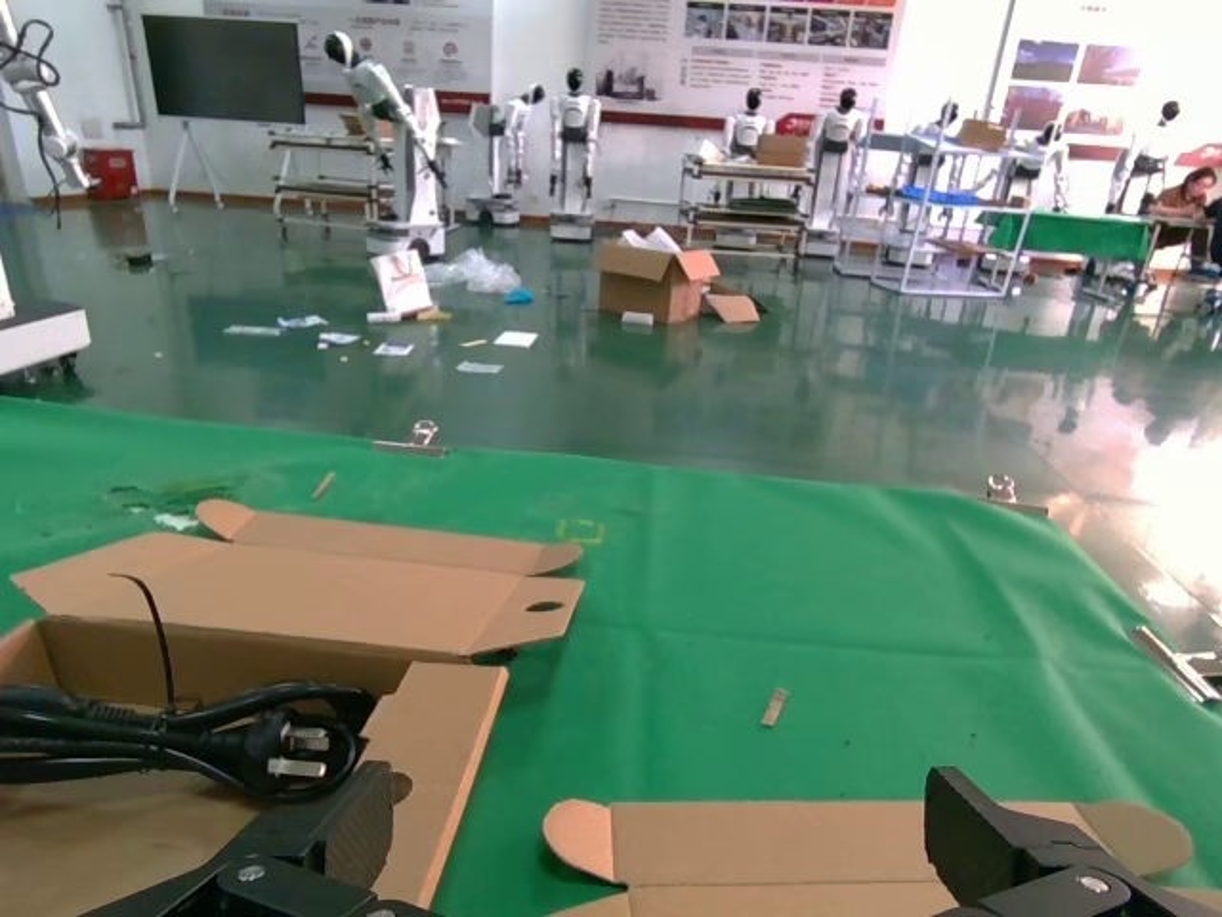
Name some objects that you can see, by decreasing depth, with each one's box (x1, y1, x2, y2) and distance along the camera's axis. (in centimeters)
- red box: [82, 147, 137, 201]; 575.8 cm
- white humanoid robot: [466, 84, 546, 225]; 572.6 cm
- black monitor: [143, 15, 306, 124]; 568.2 cm
- white humanoid robot: [550, 69, 601, 241]; 564.2 cm
- white humanoid robot: [724, 88, 775, 160]; 541.8 cm
- white humanoid robot: [325, 32, 447, 258]; 525.0 cm
- white humanoid robot: [806, 88, 865, 256]; 519.2 cm
- white humanoid robot: [1107, 101, 1180, 214]; 485.6 cm
- clear plastic bag: [426, 248, 521, 294]; 484.0 cm
- white humanoid robot: [974, 120, 1069, 212]; 472.1 cm
- open cardboard box: [598, 243, 720, 323]; 406.0 cm
- open cardboard box: [13, 501, 584, 661]; 48.3 cm
- black power cable: [0, 575, 376, 802]; 36.0 cm
- open cardboard box: [544, 800, 1191, 917]; 34.5 cm
- open cardboard box: [0, 615, 508, 917]; 32.5 cm

